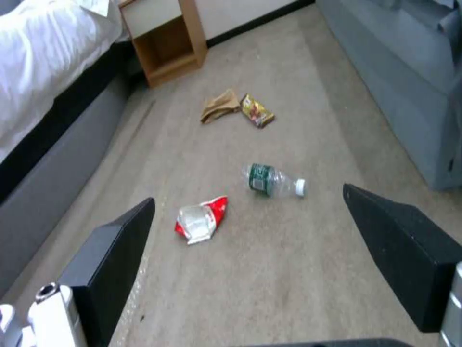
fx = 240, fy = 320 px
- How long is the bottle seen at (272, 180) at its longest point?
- I'd guess 17.6 cm.
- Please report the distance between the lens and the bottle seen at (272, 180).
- Approximately 64.2 cm.
